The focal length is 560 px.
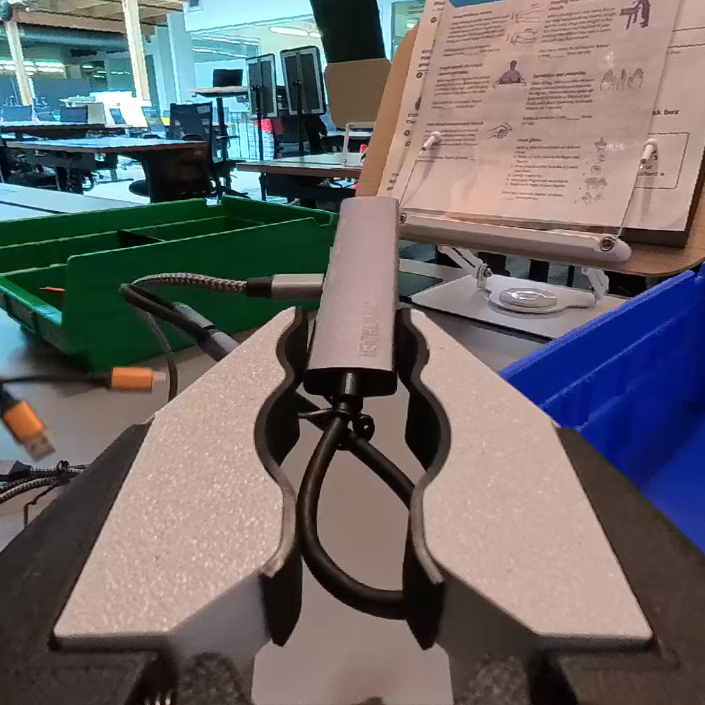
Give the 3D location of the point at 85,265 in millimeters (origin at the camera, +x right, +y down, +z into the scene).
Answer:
(-200, -64, 422)

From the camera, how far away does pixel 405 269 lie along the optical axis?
780mm

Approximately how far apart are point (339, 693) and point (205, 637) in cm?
17.3

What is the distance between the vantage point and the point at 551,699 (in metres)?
0.062

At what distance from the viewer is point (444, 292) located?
67.1cm

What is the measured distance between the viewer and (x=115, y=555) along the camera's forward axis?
7.1 cm

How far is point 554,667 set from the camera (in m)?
0.061

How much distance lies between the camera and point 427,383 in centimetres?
10.4

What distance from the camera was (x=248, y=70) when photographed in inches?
125.19

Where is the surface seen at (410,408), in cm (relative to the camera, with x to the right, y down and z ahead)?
(1.1, 1.1, 10.7)

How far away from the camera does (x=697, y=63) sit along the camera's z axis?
44.7 cm

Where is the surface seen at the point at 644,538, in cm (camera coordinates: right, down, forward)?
(3.9, 2.5, 7.4)

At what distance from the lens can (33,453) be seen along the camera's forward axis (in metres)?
0.318
